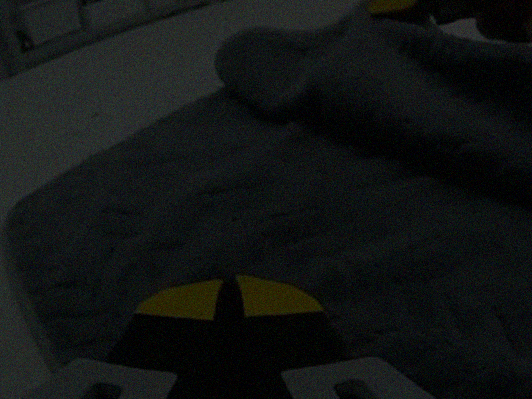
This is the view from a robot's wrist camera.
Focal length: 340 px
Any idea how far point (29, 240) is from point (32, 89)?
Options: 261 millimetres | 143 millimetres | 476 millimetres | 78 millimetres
476 millimetres
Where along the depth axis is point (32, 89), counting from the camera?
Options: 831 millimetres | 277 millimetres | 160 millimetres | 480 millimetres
480 millimetres
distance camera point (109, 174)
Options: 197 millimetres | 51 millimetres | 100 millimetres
197 millimetres
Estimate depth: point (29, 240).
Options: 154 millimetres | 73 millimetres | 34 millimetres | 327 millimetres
154 millimetres
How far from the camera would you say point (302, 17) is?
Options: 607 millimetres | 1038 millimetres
607 millimetres
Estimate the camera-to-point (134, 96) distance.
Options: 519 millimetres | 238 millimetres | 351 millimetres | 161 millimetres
351 millimetres
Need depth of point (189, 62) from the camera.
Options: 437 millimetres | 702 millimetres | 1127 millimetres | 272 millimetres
437 millimetres
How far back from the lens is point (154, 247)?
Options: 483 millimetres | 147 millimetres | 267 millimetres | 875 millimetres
147 millimetres
